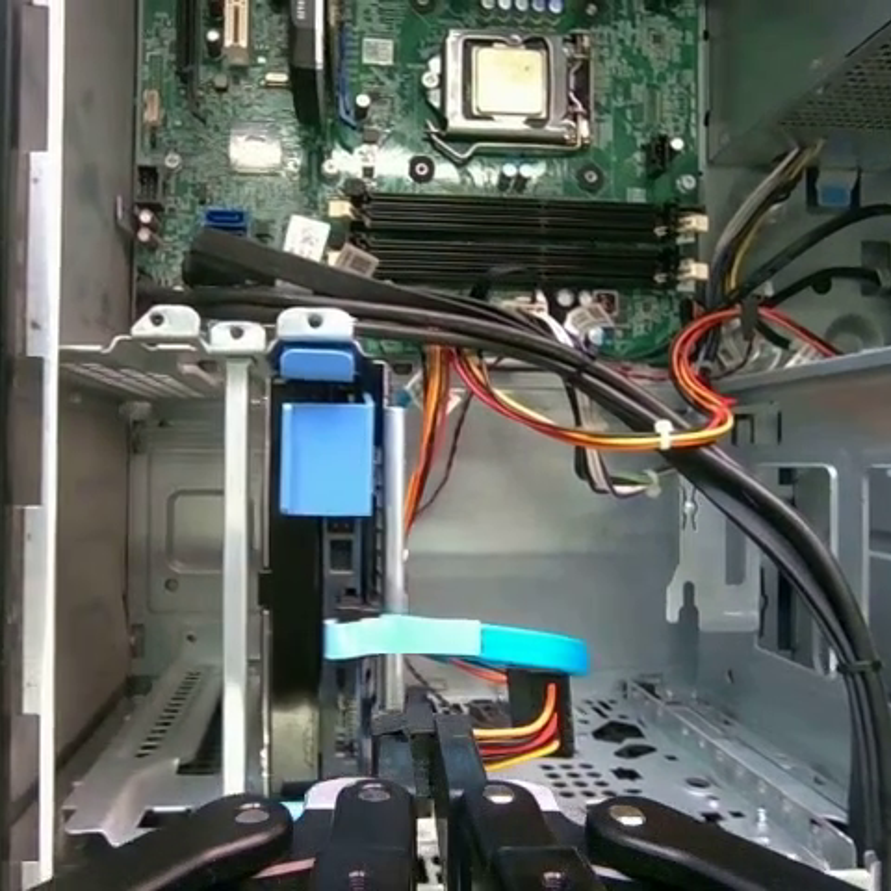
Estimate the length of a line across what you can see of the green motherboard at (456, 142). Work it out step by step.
Real size ≈ 24.6 cm
Edges: (138, 142), (697, 142)
Size in the image = 697 - 138 = 559 px
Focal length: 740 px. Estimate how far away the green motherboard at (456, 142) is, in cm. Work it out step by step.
Distance = focal length * real size / size in the image = 740 * 24.6 / 559 = 32.6 cm
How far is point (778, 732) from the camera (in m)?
0.271
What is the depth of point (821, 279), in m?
0.338
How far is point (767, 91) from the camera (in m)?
0.293
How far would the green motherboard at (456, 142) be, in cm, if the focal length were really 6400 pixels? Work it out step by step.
Distance = focal length * real size / size in the image = 6400 * 24.6 / 559 = 281.6 cm
